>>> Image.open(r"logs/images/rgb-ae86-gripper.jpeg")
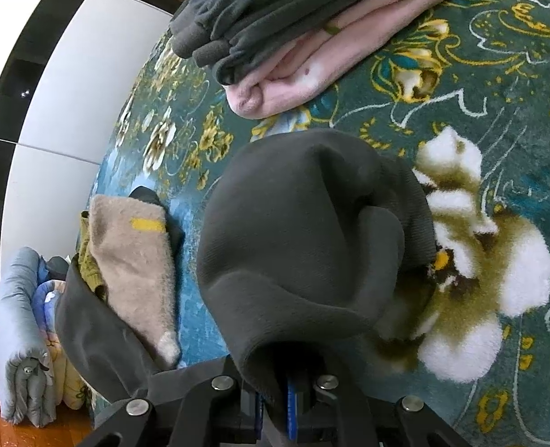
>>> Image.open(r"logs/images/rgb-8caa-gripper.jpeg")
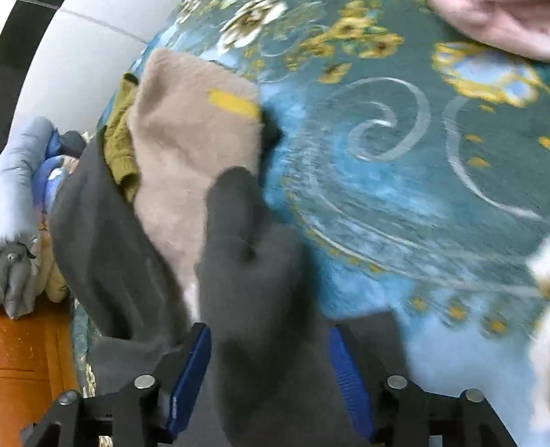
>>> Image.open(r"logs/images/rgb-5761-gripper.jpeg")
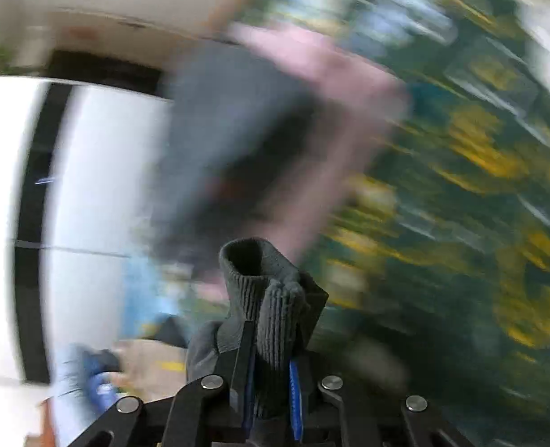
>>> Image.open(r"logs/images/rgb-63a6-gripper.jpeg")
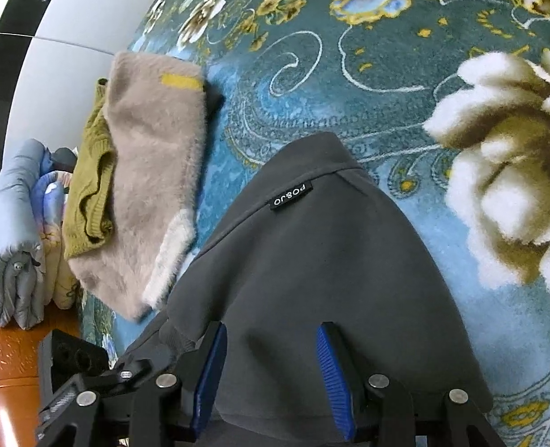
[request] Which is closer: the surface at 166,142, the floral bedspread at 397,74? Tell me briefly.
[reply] Closer: the floral bedspread at 397,74
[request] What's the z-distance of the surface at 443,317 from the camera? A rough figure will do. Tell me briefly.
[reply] Somewhere near 4 inches.
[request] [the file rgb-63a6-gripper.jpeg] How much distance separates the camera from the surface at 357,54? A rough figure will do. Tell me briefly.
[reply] Approximately 7 inches.
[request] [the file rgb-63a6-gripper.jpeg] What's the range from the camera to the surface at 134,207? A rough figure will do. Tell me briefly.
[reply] Around 12 inches.
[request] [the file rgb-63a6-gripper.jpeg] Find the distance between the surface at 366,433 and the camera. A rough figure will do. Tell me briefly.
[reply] Approximately 2 inches.
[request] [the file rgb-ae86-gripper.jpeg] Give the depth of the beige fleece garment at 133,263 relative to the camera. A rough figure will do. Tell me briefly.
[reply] I'd say 14 inches.
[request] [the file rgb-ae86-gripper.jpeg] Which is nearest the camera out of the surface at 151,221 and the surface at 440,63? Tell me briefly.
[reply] It looks like the surface at 440,63 is nearer.
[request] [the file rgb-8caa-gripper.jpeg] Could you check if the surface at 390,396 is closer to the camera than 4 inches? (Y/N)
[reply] Y.
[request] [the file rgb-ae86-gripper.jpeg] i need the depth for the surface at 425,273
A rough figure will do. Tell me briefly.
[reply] 6 inches or so.
